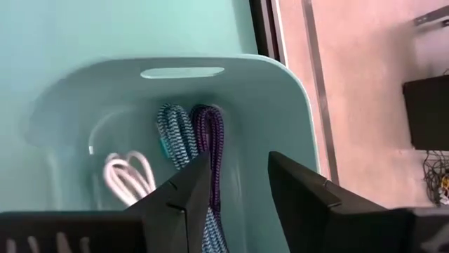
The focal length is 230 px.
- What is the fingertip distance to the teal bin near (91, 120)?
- Roughly 11.1 centimetres.
